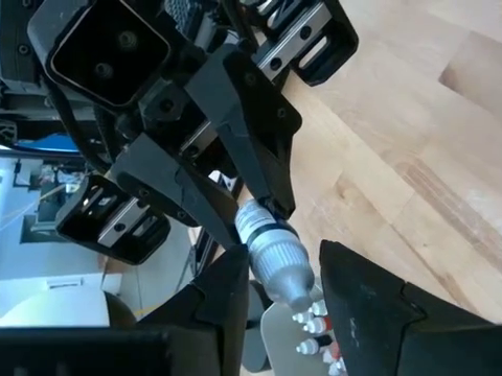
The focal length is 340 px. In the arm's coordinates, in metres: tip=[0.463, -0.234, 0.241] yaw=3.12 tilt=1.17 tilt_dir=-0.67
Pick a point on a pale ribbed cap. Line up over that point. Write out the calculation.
Pale ribbed cap: at (273, 256)
Spot straight below the gripper: (281, 250)
Error right in the picture ≈ 0.007 m (measured parallel to the ground, though from here the point appears left of the landing spot)
Error up in the picture ≈ -0.003 m
Picture right, in the arm's axes = (cos(yaw), sin(yaw)) = (cos(3.12), sin(3.12)) = (-1.000, 0.022)
Picture up, in the arm's axes = (-sin(yaw), cos(yaw)) = (-0.022, -1.000)
Move = error right * picture right + error up * picture up = 0.007 * (-1.000, 0.022) + (-0.003) * (-0.022, -1.000) = (-0.007, 0.003) m
Target = tip + move = (0.463, -0.234) + (-0.007, 0.003) = (0.456, -0.231) m
Length of the move = sqrt((-0.007)^2 + 0.003^2) = 0.008 m
Lined up to begin with (within 0.02 m)? 0.008 < 0.02, so yes
